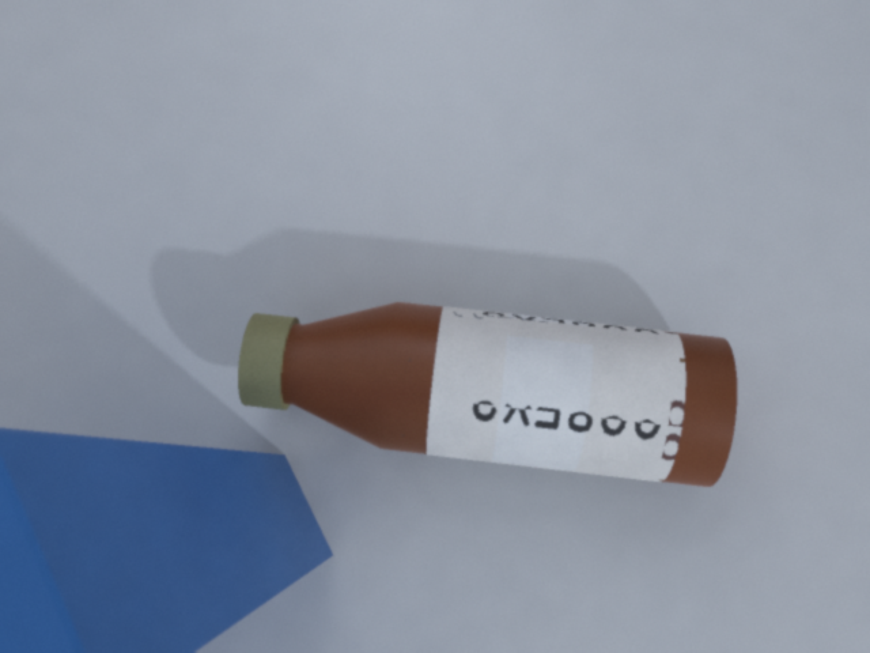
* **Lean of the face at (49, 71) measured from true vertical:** 90 deg
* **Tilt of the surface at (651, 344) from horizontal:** 44 deg
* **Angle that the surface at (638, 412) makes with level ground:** 13 deg
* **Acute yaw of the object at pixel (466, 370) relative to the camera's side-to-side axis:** 7 deg
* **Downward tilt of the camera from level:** 81 deg
